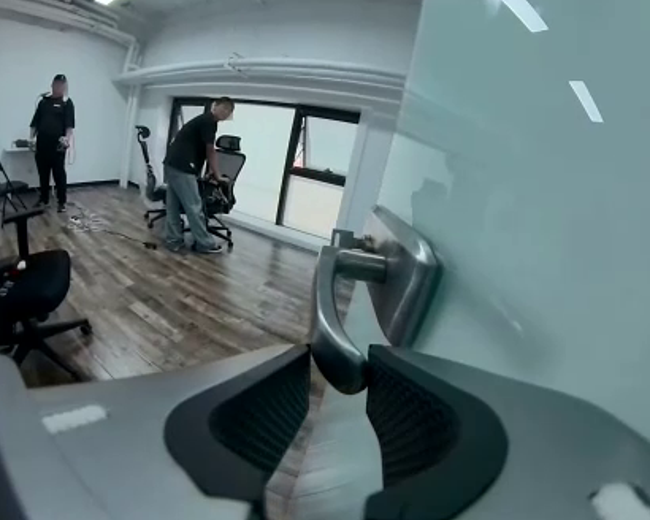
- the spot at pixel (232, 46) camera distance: 219.5 centimeters.
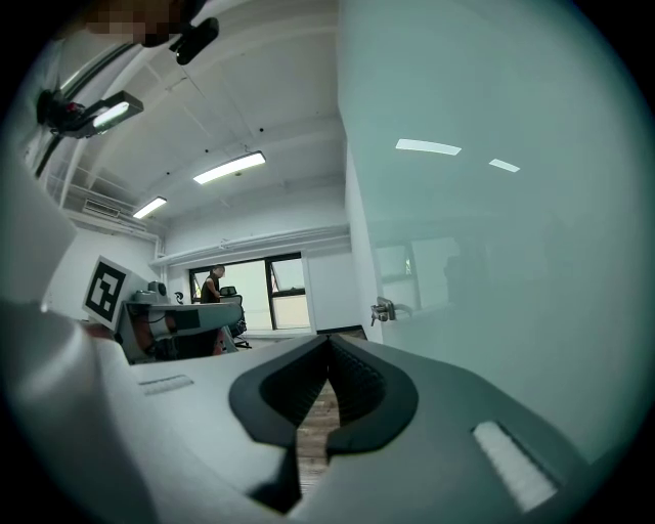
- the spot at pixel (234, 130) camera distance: 156.6 centimeters.
